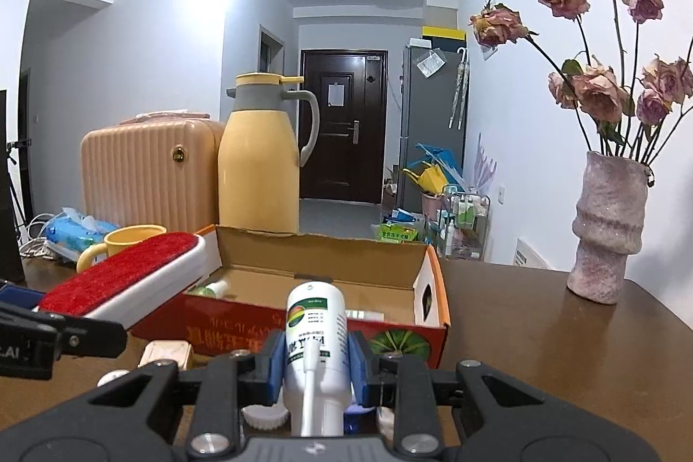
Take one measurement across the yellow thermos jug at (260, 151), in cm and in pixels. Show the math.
Real span ≈ 14.8 cm
Opposite edges: (219, 145), (308, 158)
Apparent span = √((308 − 219)² + (158 − 145)²) = 90 px
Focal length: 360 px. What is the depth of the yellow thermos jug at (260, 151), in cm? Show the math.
Distance from the camera = focal length × real span ÷ apparent span = 360 × 14.8 ÷ 90 = 59.2 cm
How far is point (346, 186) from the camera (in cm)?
481.2
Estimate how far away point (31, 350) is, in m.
0.093
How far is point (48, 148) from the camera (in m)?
3.146
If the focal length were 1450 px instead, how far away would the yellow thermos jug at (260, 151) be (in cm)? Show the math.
Distance from the camera = focal length × real span ÷ apparent span = 1450 × 14.8 ÷ 90 = 238.4 cm
